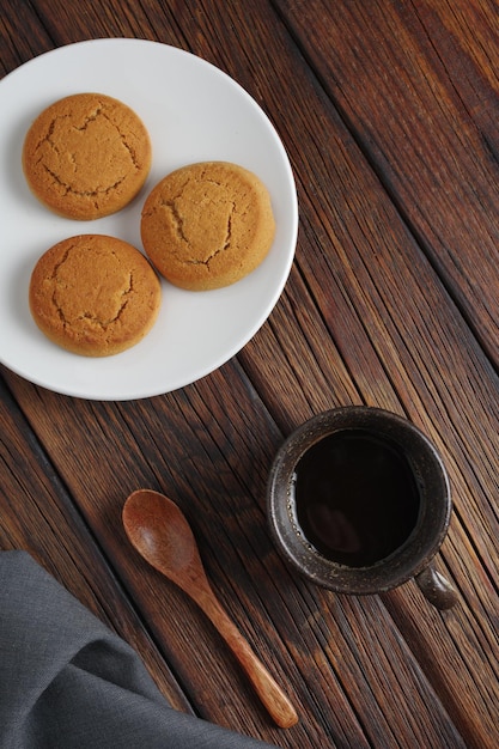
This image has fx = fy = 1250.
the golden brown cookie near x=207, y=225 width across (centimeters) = 6
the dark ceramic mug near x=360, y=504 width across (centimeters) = 8
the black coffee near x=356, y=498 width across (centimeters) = 6
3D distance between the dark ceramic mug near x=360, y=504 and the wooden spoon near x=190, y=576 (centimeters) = 8
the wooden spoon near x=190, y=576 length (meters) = 0.13
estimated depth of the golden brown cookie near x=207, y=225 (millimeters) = 539
